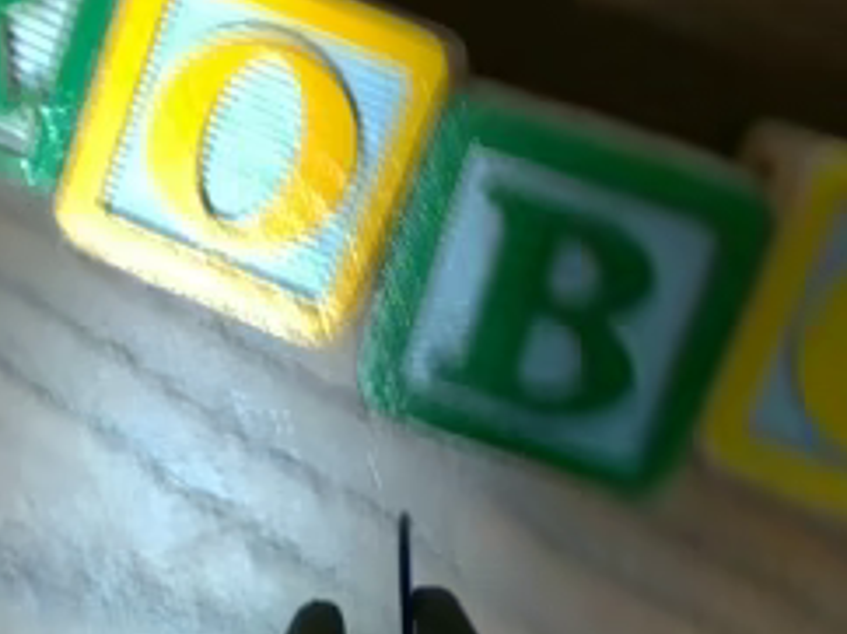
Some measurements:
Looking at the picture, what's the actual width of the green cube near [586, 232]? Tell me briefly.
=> My estimate is 3.0 cm.
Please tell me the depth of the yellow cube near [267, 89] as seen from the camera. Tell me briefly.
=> Roughly 10.1 cm.
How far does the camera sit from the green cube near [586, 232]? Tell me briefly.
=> Estimated at 9.8 cm.
